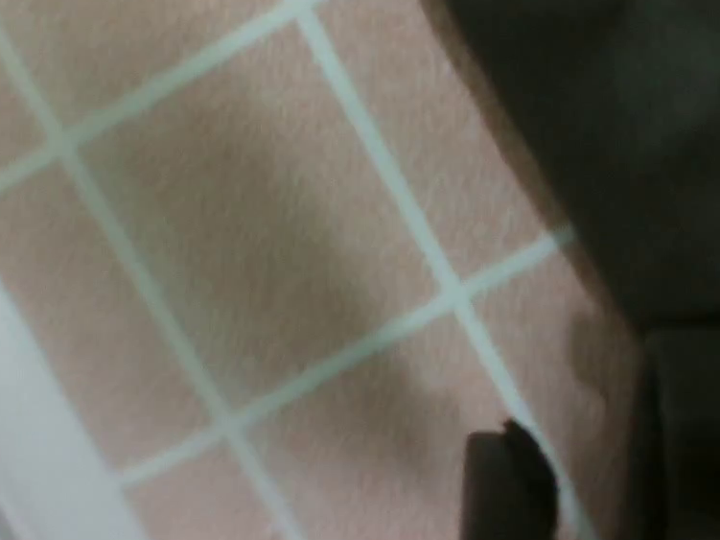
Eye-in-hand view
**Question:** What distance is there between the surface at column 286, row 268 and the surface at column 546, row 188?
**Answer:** Around 43 mm.

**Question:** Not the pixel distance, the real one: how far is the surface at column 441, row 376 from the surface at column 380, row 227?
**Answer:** Around 26 mm.

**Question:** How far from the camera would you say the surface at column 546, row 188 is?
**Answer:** Around 136 mm.

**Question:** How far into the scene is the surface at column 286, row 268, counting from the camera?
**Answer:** Around 140 mm.

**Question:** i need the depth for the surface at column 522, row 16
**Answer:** Around 130 mm.

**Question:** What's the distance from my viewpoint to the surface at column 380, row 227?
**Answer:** Around 138 mm.

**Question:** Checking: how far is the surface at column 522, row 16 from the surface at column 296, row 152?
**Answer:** Around 40 mm.

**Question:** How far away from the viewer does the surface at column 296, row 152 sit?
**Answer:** Around 137 mm.

